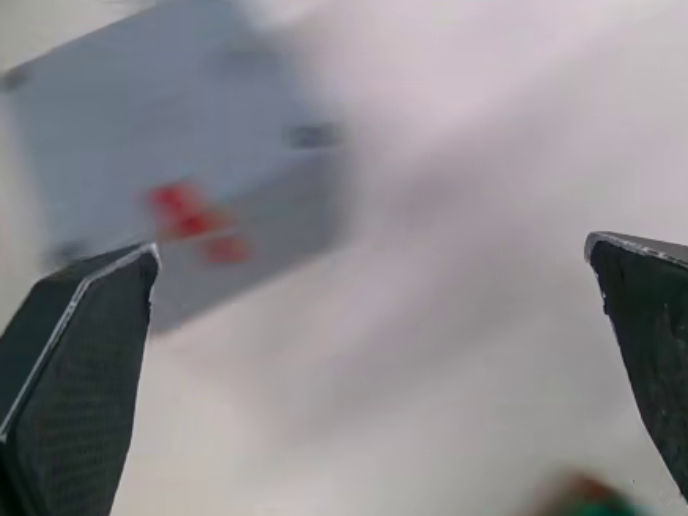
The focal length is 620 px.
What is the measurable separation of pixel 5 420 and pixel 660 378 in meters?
0.08

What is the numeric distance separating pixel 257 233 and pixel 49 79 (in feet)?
0.22

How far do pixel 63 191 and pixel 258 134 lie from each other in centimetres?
4.7

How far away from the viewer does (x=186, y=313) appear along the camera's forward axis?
6.94 inches

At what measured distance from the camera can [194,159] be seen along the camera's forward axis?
0.14 m

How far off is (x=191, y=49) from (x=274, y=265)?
63 millimetres

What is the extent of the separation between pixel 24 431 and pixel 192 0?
0.445 feet

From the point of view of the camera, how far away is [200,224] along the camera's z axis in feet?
0.47

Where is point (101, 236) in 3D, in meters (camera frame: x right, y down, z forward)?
(-0.054, -0.005, 0.135)

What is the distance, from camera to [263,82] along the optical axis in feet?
0.49

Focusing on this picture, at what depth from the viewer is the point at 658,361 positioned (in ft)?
0.28

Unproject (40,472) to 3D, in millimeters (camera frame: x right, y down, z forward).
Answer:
(-30, 21, 62)

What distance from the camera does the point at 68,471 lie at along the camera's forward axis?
6.7 centimetres

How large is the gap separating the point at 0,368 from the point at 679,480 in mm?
83

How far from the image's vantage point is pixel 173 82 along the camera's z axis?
0.15m

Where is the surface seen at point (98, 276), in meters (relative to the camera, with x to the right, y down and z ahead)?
(-0.031, 0.002, 0.078)

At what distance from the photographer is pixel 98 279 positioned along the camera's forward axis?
0.254ft

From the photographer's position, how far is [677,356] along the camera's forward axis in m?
0.08
